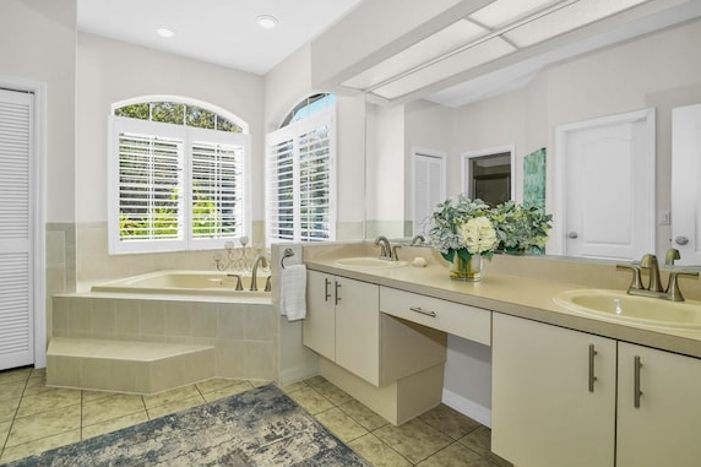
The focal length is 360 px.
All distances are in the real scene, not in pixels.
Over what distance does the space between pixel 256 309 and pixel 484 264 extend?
152 centimetres

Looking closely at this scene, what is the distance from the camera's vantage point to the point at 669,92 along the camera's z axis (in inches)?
51.0

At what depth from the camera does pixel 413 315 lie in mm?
1618

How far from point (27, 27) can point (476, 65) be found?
10.5 ft

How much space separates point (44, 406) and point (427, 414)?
7.51 feet

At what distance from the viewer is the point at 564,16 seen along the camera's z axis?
5.37 ft

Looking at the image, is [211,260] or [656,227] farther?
[211,260]

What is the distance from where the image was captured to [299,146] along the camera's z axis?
12.6 ft

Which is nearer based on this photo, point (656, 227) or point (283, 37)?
point (656, 227)

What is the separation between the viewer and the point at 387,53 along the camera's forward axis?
2.20 meters

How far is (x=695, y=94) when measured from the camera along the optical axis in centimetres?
125

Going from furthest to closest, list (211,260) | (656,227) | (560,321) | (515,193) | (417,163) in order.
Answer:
(211,260) → (417,163) → (515,193) → (656,227) → (560,321)

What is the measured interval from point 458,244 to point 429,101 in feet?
3.55

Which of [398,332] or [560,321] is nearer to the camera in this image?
[560,321]

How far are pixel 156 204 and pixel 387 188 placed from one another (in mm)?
2506

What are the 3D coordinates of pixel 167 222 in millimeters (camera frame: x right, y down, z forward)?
(-1941, -117, 3720)

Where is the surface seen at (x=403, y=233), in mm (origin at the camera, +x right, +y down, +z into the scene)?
(364, 0, 2465)

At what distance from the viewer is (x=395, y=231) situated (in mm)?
2550

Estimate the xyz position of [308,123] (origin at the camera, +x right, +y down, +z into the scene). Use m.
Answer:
(-0.45, -1.15, 3.72)

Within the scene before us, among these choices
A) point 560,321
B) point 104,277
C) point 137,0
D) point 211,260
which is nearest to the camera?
point 560,321

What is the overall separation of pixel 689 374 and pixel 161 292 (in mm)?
2952

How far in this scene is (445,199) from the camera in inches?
81.4

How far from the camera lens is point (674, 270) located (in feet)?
4.27
